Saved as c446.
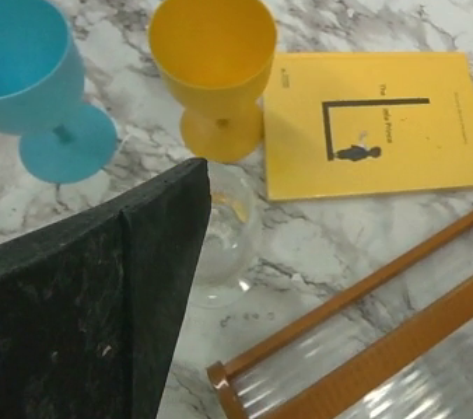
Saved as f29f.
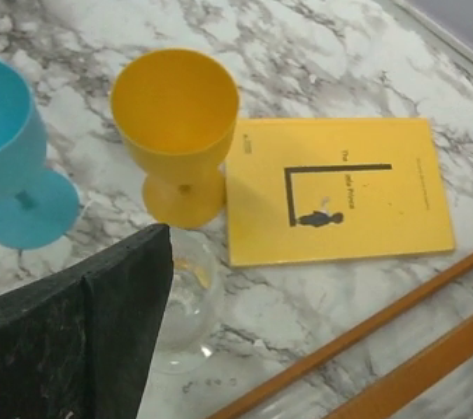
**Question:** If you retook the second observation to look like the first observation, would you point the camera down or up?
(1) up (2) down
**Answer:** 2

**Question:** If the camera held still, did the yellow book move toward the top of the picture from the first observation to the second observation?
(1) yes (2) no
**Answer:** 2

